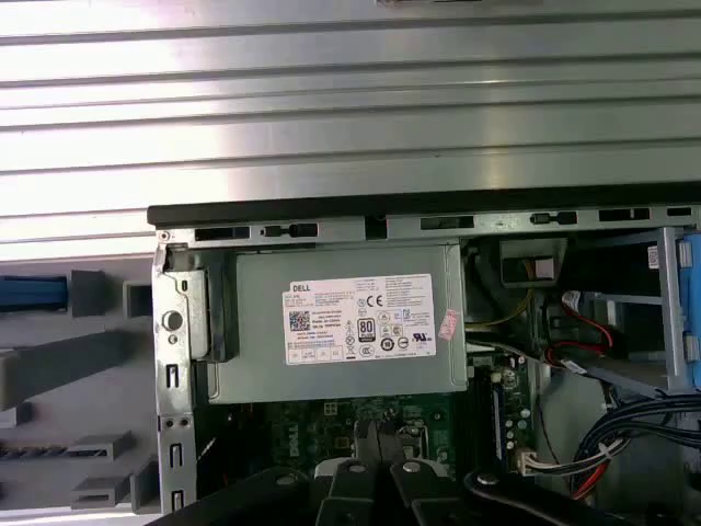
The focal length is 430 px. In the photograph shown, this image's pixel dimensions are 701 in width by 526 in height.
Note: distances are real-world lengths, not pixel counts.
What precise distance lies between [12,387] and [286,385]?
0.155 meters

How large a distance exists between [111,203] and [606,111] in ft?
1.488

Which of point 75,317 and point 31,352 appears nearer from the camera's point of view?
point 31,352

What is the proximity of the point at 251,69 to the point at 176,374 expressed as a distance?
0.289 metres

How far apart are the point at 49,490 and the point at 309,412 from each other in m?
0.230

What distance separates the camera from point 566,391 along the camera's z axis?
37.1 cm

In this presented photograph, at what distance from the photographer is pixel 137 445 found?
0.366 meters

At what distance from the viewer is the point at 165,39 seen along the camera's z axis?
0.384 m

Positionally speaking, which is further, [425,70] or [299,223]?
[425,70]

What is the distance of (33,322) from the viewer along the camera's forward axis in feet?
1.197

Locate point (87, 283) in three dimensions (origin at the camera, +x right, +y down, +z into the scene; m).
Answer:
(-0.214, 0.013, 0.349)

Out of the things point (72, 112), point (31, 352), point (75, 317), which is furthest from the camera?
point (72, 112)

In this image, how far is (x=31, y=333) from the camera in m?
0.365

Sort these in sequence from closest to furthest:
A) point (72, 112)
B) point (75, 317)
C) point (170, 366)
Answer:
point (170, 366), point (75, 317), point (72, 112)

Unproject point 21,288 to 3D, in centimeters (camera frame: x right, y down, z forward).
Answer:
(-22.2, 1.4, 28.8)

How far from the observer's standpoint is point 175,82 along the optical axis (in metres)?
0.383

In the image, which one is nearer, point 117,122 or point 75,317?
point 75,317

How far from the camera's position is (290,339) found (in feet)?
0.727

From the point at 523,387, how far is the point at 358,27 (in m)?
0.347

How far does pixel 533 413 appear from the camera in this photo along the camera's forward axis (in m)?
0.364

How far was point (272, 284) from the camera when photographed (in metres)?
0.222

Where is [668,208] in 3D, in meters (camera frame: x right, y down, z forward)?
(0.163, -0.030, 0.219)

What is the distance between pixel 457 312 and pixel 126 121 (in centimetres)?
33.6
